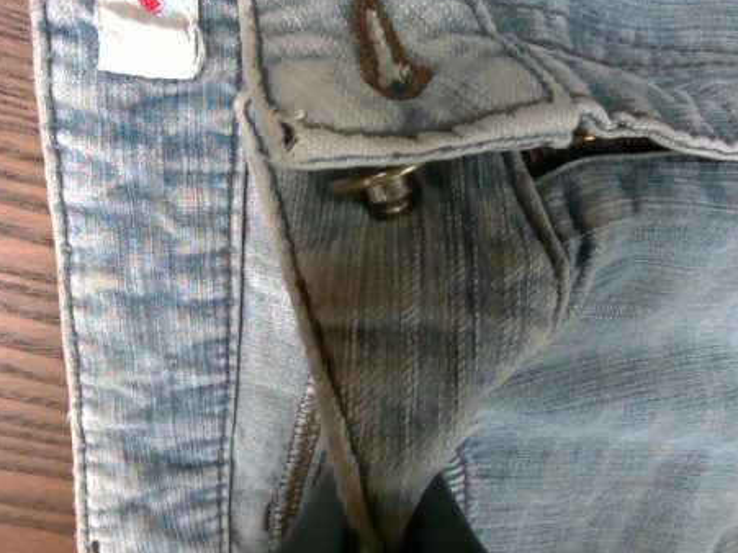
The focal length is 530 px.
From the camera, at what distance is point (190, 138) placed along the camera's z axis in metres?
0.11

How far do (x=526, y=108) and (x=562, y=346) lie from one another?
0.227ft

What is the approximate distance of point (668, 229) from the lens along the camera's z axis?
0.13 metres

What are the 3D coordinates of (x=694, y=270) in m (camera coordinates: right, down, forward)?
(0.088, -0.002, 0.140)

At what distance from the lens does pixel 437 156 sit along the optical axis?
106 mm

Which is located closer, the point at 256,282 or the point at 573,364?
the point at 256,282

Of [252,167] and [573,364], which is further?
[573,364]

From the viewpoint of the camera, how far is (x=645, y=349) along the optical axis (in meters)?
0.15

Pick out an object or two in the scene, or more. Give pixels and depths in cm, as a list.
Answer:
- metal button (388, 187): 10.7 cm

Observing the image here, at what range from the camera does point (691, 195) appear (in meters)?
0.13

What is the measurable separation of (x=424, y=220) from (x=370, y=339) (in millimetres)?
28

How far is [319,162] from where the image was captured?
0.333 ft

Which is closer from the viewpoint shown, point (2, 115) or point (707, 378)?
point (2, 115)

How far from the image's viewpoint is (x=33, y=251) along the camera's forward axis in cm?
12.1

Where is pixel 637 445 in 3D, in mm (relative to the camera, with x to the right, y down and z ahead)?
(88, 56, 171)

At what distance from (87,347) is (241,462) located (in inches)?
1.92

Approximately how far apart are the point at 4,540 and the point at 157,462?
0.05 metres

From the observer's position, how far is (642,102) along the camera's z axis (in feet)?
0.40
